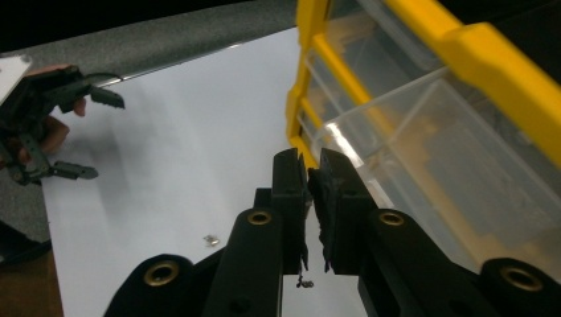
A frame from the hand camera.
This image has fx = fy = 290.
**Compute the depth of the point at column 326, row 139 in camera coordinates. Use centimetres.**
13.6

**Could you estimate how far the point at column 258, row 107 is from the camera? Use centimetres.**
48.8

**What's the range from the camera to the point at column 315, row 20? Use centimetres.**
25.5

**The point at column 330, row 102 and the point at column 187, row 24: which one is nearer to the camera?**
point at column 330, row 102

**What distance is there between the point at column 45, row 120 and the point at column 330, row 102? Use centimetres.**
35.6

**What's the distance from my viewpoint to the point at column 45, row 120? Use centimetres.**
36.3

